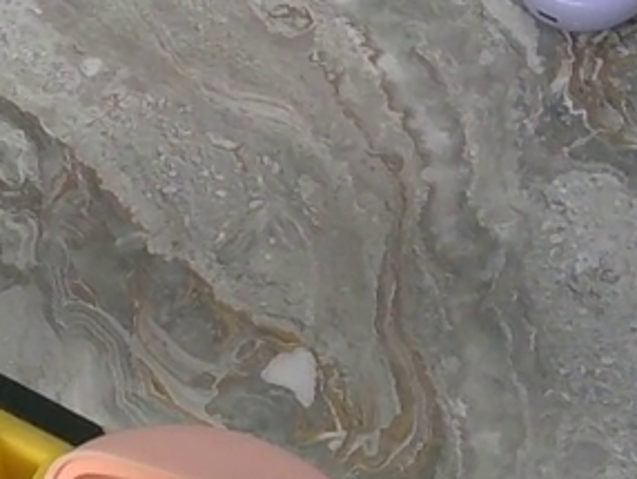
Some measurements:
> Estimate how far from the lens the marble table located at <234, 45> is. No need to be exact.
38 centimetres
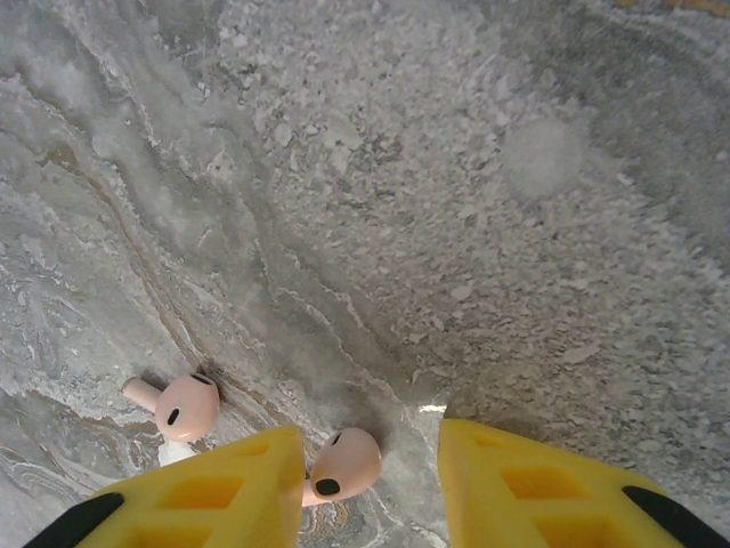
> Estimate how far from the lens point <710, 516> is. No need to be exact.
8 centimetres
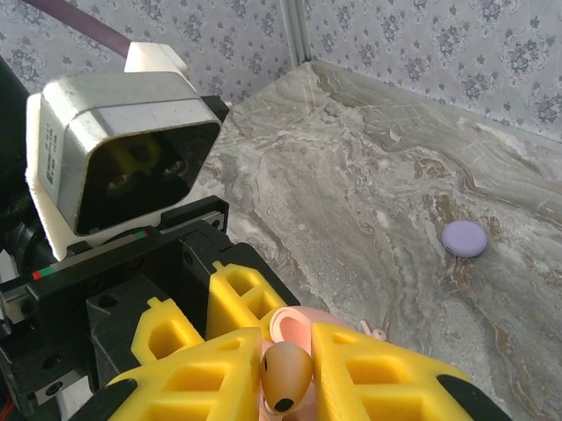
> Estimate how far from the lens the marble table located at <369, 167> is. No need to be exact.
55 centimetres
